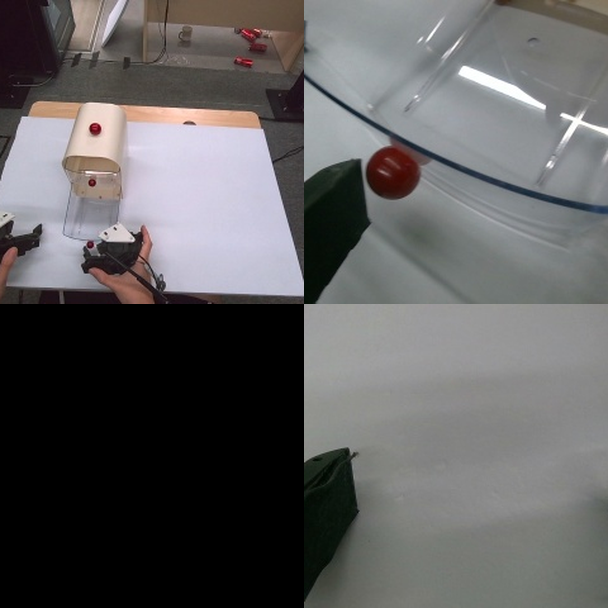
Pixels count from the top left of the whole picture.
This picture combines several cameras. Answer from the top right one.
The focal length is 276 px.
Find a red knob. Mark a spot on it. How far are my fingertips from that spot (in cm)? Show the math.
Where the fingertips would meet: at (493, 168), depth ≈ 11.2 cm
Red knob: at (393, 172), depth ≈ 9.0 cm
Ahead = object depth − fingertip depth = 9.0 − 11.2 = -2.2 cm
Right of the fingertips ≈ -3.5 cm
Down from the fingertips ≈ 0.0 cm
Total distance = √(ahead² + right² + down²) = √((-2.2)² + (-3.5)² + 0.0²) = 4.1 cm
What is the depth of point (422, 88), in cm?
15.5
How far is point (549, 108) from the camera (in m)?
0.137
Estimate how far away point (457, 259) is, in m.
0.107
